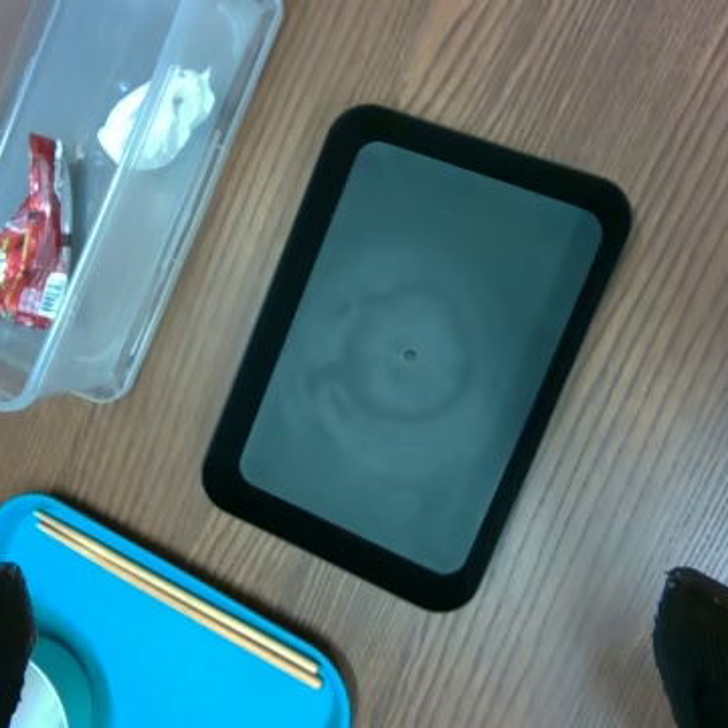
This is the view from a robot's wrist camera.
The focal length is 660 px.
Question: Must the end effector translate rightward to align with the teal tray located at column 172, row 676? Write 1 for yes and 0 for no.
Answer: 0

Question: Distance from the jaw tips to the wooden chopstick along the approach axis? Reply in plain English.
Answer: The along-axis distance from the fingertips to the wooden chopstick works out to 27.2 centimetres.

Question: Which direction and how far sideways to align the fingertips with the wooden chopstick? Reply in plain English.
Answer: For the fingers to line up with the wooden chopstick, the hand should shift 9.6 centimetres left.

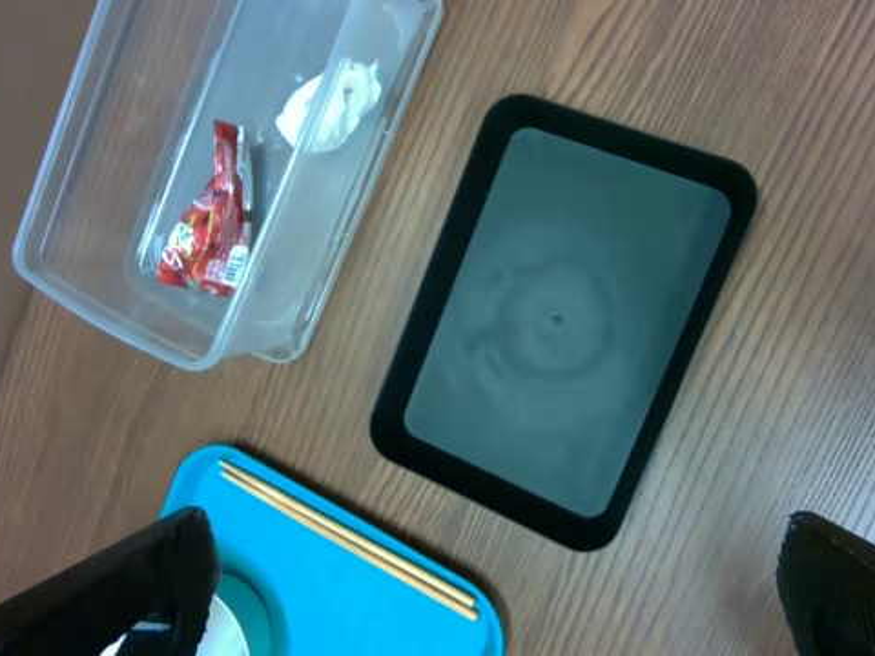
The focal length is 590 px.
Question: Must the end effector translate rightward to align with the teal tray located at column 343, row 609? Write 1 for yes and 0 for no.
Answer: 0

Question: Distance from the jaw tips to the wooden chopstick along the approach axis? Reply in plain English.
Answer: The along-axis distance from the fingertips to the wooden chopstick works out to 27.5 centimetres.

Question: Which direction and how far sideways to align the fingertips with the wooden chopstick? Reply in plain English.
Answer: For the fingers to line up with the wooden chopstick, the hand should shift 10.4 centimetres left.

